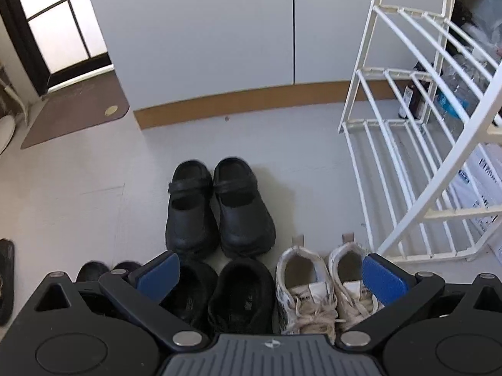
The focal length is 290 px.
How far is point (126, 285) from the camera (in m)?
0.078
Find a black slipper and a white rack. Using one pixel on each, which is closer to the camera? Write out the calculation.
Black slipper: pixel (247, 230), depth ≈ 54.1 cm
White rack: pixel (405, 139), depth ≈ 77.5 cm
Depths: 54.1 < 77.5
Closer to the camera: black slipper
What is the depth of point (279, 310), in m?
0.457
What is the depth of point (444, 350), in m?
0.050
